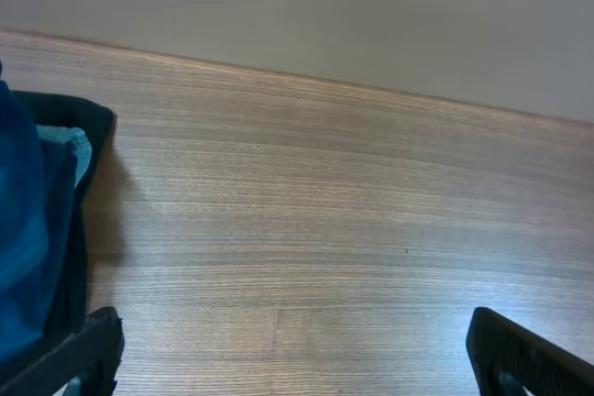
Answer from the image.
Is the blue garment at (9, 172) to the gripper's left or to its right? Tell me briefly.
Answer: Relative to the gripper, the blue garment at (9, 172) is on the left.
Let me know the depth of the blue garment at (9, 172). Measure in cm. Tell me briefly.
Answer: The blue garment at (9, 172) sits 24.6 centimetres from the camera.
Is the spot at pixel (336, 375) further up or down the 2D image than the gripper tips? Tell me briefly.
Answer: In the 2D image, the spot at pixel (336, 375) appears further down.
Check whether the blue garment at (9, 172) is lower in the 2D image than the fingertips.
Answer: No.
